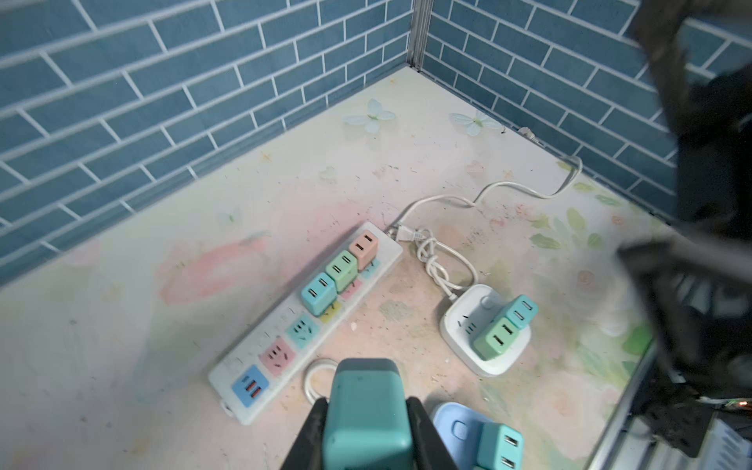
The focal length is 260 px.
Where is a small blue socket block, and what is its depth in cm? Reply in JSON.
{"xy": [366, 429], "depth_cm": 7.3}
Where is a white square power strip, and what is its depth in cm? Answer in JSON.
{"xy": [471, 314], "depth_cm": 36.6}
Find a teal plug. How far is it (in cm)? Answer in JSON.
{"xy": [521, 310], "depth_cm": 32.1}
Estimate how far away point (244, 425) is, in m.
0.323
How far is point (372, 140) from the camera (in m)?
0.563
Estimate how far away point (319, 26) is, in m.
0.528
